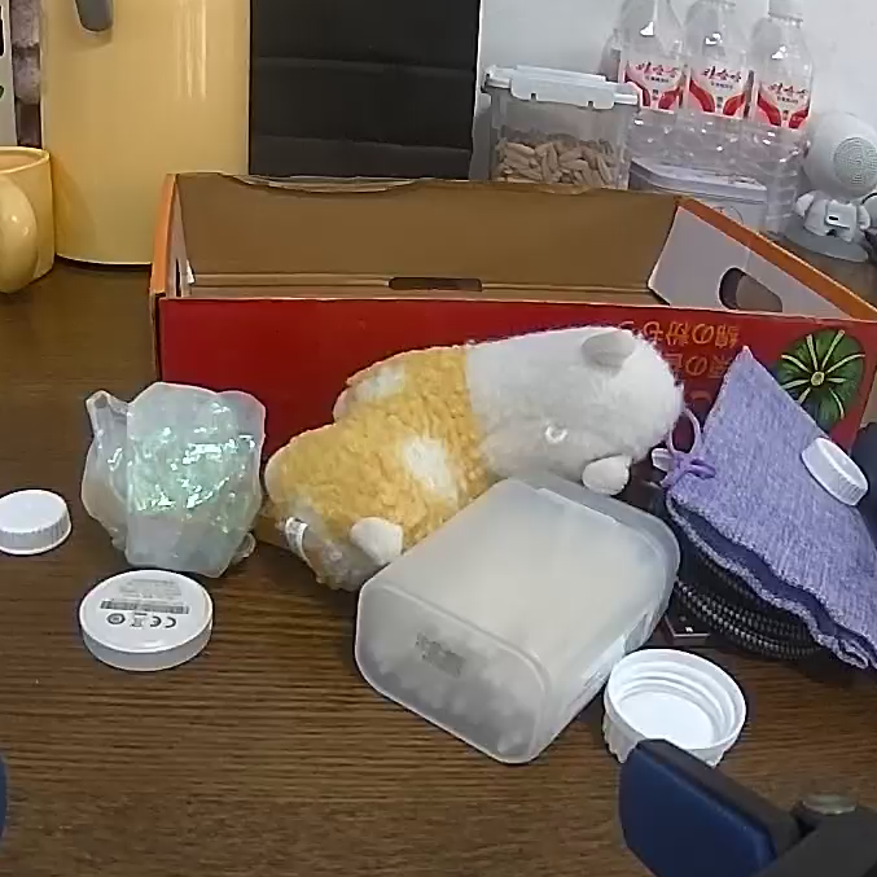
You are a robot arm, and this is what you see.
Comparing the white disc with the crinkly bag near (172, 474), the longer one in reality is the crinkly bag.
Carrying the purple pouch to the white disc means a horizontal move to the left in the frame.
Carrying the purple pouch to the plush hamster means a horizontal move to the left in the frame.
